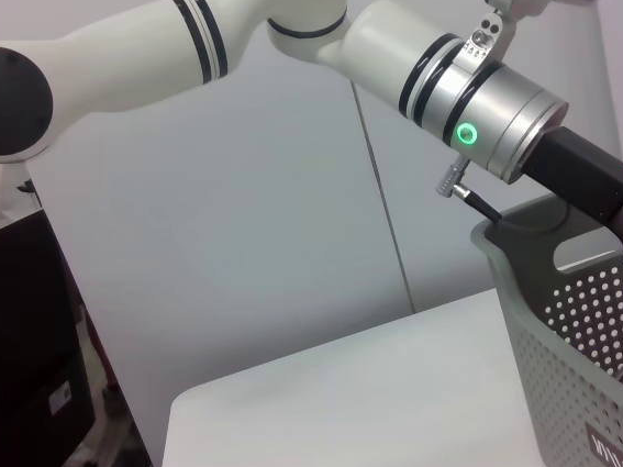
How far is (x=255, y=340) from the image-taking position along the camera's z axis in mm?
853

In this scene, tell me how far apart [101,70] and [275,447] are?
1.300 feet

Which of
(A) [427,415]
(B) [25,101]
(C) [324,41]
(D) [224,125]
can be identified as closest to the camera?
(B) [25,101]

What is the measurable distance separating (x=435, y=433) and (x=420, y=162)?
33.9cm

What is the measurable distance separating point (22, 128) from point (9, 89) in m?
0.021

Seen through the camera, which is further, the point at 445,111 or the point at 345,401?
the point at 345,401

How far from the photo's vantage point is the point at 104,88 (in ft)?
1.268

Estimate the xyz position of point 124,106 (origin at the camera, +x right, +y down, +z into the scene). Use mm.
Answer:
(-113, -77, 404)

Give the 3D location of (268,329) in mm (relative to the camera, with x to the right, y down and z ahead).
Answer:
(-55, 122, 849)

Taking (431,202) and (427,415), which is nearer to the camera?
(427,415)

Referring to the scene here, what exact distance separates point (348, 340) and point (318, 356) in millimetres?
44

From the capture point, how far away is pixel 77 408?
0.988 meters

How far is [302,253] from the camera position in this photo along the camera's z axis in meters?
0.821

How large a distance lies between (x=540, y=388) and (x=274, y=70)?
45.7cm

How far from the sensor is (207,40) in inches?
15.71

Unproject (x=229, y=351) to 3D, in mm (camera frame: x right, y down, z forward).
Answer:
(-106, 151, 854)

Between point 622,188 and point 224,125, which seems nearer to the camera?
point 622,188

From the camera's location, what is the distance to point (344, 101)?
0.764 meters

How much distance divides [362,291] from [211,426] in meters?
0.256

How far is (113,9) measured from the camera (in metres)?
0.706

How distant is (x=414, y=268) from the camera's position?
844 millimetres

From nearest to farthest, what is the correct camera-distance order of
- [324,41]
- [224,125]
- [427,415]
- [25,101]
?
1. [25,101]
2. [324,41]
3. [427,415]
4. [224,125]

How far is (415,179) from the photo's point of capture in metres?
0.806
